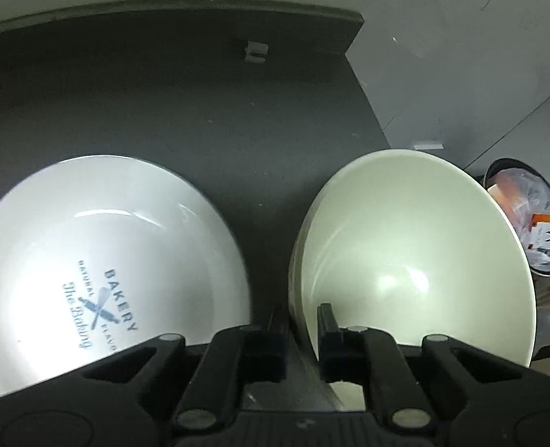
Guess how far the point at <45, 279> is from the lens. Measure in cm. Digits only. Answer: 18.4
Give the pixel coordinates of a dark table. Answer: <190, 104>
